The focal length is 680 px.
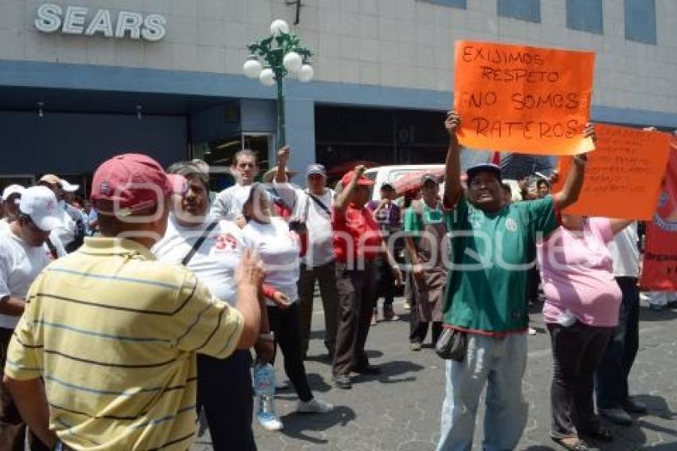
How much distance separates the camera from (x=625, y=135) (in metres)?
4.28

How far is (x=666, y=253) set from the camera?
4777 millimetres

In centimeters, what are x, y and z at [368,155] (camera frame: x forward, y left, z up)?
(2198, -97, 225)

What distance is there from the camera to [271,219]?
4914 mm

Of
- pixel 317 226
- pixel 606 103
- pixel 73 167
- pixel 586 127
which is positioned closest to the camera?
pixel 586 127

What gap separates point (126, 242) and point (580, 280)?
306 cm

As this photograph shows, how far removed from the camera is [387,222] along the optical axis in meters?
10.8

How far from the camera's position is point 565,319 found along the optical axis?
4.23m

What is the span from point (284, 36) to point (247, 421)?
10920 millimetres

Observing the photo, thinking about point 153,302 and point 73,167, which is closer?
point 153,302

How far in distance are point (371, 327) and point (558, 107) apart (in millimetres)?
5290

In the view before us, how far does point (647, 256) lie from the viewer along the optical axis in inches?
189

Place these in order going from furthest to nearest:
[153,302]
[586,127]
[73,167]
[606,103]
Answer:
[606,103], [73,167], [586,127], [153,302]

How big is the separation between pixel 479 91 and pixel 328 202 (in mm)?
2972

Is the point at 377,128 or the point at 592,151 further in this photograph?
the point at 377,128

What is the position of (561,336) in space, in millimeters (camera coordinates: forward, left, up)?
(4266, -1397, -697)

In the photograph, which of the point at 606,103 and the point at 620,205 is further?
the point at 606,103

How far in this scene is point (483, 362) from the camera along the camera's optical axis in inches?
142

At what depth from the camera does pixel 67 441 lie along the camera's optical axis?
6.72ft

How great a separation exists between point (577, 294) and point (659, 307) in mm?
5960

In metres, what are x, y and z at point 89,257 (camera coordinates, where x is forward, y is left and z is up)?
(2.06, 0.75, -0.10)

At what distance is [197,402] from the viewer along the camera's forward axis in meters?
3.47

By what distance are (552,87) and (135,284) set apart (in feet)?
9.07
